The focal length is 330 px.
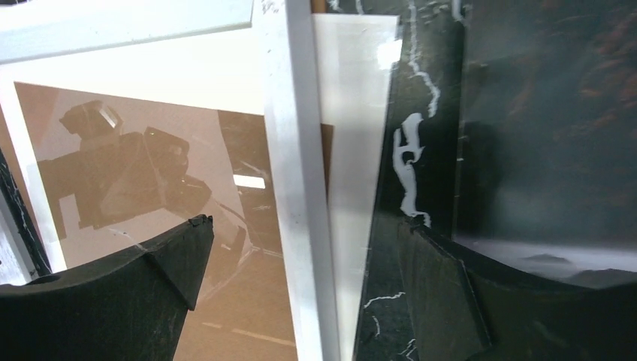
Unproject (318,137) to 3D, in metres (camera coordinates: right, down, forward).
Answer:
(0.000, -0.024, 0.165)

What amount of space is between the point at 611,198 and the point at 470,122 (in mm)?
64

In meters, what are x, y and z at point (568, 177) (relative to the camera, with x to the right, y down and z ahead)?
(0.105, -0.003, 0.136)

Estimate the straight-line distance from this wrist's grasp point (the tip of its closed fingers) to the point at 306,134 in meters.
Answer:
0.043

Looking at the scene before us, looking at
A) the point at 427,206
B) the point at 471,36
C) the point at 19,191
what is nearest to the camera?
the point at 471,36

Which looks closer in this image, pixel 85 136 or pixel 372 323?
pixel 372 323

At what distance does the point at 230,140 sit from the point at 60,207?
0.198m

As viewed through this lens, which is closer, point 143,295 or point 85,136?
point 143,295

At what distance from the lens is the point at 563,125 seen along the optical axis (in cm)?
13.1

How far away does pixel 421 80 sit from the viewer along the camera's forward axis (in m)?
0.144

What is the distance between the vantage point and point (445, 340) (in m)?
0.092

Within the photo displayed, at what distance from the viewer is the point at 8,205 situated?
1.028 ft

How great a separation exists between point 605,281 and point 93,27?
293mm

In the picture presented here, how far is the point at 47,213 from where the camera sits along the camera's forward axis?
11.34 inches

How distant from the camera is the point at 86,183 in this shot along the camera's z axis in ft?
0.829

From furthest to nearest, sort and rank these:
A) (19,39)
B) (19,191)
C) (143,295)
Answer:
(19,191)
(19,39)
(143,295)

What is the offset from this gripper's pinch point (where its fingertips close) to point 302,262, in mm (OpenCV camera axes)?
(-2, 27, 36)

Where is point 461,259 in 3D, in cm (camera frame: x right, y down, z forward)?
(3.9, 2.1, 8.9)

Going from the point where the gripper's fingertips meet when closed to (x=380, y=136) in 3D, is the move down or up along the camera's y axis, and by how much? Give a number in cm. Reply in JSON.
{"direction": "up", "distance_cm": 4.1}

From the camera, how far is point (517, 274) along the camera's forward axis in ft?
0.257

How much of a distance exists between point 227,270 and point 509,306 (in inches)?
7.79

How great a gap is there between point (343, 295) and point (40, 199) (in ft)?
0.920

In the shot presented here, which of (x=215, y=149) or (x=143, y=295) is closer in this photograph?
(x=143, y=295)

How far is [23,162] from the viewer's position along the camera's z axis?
0.896ft

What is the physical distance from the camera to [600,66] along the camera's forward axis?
0.120m

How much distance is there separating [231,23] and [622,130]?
175 mm

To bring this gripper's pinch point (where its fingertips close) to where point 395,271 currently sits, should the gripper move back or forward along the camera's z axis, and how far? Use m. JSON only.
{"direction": "forward", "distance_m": 0.032}
